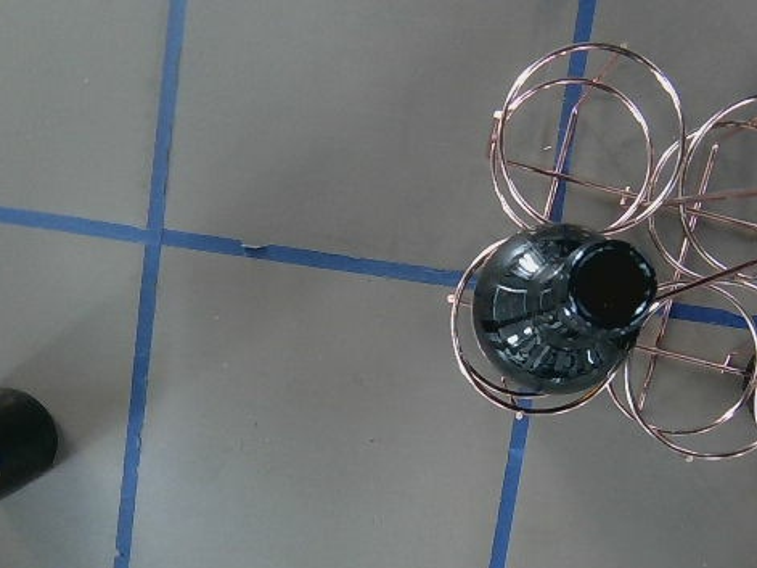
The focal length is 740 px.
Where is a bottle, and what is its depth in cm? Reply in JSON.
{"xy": [566, 293], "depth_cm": 21.2}
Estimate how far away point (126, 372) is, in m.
0.473
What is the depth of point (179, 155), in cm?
45.5
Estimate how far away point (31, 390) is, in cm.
47.6
